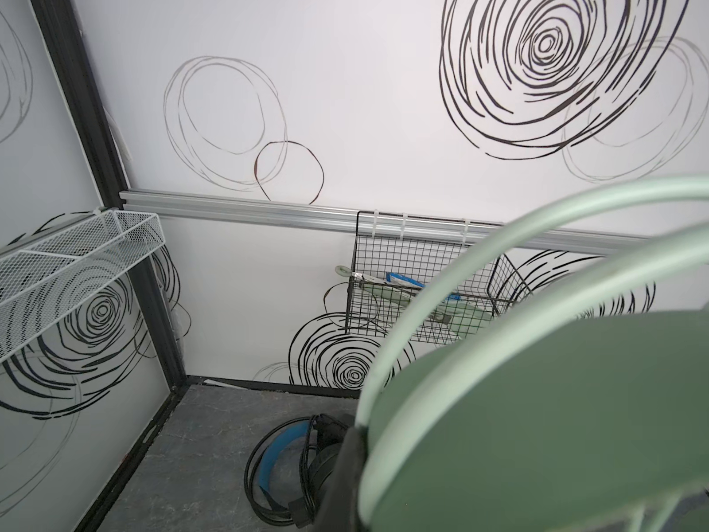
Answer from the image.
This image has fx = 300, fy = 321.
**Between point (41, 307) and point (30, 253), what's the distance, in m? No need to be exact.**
0.08 metres

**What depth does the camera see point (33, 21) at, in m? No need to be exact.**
0.42 metres

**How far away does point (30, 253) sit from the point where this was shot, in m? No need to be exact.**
0.40 metres

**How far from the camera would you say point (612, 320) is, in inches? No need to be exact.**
3 inches

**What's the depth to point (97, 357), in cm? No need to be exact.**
55 centimetres

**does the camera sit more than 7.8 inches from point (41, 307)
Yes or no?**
Yes

